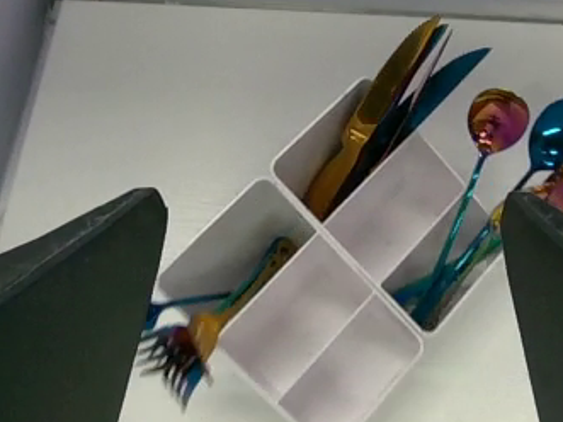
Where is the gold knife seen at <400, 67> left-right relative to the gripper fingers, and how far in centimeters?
Estimate: 3.1 cm to the right.
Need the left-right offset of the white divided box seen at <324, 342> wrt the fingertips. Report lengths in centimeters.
For the white divided box seen at <324, 342>: 2.0 cm to the left.
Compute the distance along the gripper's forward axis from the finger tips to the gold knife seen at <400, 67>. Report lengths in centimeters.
20.9 cm.
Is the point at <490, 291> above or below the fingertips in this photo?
In the photo, the point at <490, 291> is below the fingertips.
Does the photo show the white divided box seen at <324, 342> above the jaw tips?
No.
